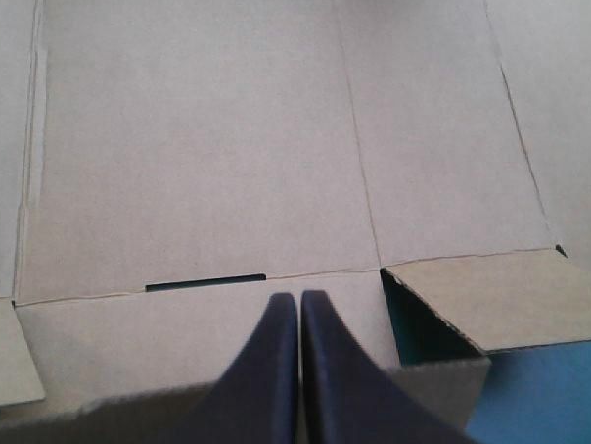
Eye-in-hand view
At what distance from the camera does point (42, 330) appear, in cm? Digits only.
22.7
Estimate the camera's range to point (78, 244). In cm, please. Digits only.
24.5
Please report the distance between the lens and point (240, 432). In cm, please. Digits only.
6.5
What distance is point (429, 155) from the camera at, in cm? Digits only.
29.4
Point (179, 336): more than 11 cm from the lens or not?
Yes
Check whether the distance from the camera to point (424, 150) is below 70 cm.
Yes
